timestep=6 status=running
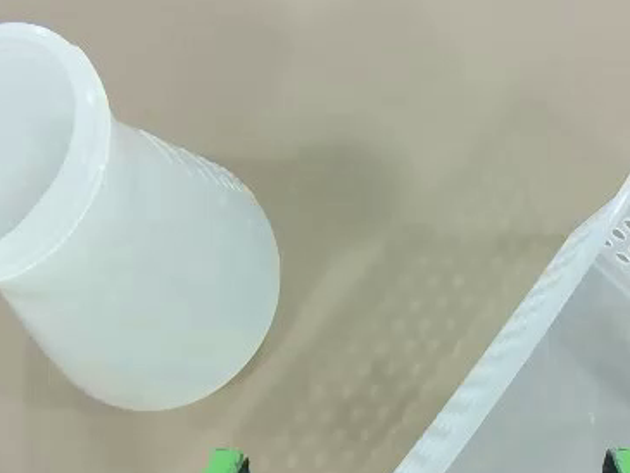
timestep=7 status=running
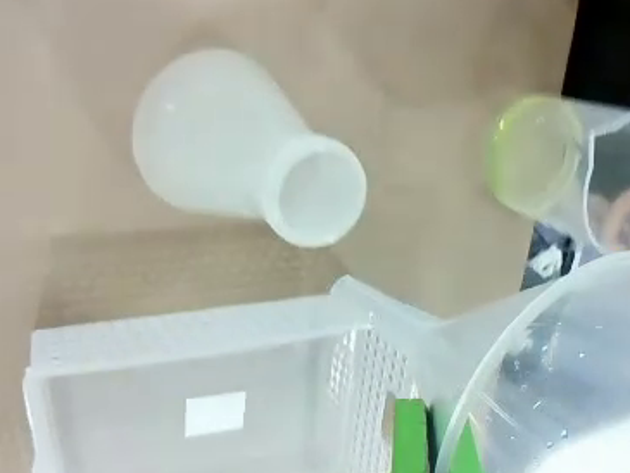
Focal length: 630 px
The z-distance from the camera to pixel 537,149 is four hundred twenty-five millimetres.
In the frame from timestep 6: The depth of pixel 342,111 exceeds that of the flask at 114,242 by one hundred fifty-seven millimetres.
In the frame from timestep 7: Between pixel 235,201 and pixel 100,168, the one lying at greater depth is pixel 100,168.
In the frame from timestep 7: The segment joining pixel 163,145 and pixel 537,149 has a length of two hundred fifty-seven millimetres.
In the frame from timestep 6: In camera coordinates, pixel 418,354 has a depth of two hundred sixty millimetres.
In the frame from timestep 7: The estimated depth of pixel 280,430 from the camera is five hundred seventeen millimetres.
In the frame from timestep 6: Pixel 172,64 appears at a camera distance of two hundred eighty-four millimetres.
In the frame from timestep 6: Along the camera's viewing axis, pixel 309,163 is two hundred seventy-six millimetres out.
